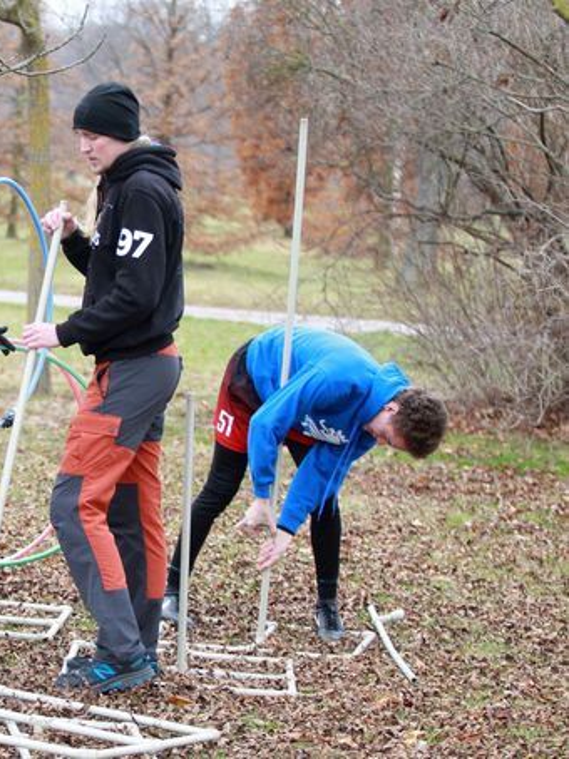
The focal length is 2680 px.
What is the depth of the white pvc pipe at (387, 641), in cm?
1146.0
